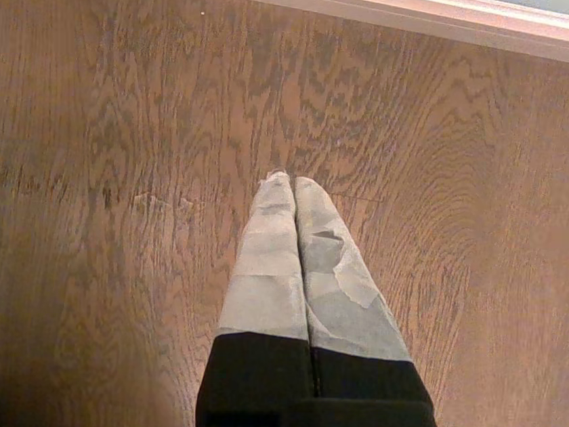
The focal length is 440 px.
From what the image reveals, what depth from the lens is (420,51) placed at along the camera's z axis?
592mm

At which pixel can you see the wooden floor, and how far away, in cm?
(492,238), 62.7 cm

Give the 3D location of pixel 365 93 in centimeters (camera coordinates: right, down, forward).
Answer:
(10.7, -16.0, 58.8)

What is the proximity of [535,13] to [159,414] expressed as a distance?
0.68 metres

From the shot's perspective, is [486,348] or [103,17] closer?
[103,17]

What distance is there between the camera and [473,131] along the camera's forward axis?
611 millimetres

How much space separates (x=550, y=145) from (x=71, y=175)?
0.65m

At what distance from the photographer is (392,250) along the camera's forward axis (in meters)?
0.61

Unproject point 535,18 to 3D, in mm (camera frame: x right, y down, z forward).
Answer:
(286, -223, 517)

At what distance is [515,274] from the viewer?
635 mm

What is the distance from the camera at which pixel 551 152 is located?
0.63 meters

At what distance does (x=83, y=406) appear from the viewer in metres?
0.58

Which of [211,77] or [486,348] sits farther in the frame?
[486,348]

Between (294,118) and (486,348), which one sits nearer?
(294,118)

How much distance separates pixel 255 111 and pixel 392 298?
31.6 centimetres

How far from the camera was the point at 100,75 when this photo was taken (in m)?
0.55

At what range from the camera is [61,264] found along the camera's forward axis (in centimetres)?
55.8

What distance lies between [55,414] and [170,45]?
519 mm
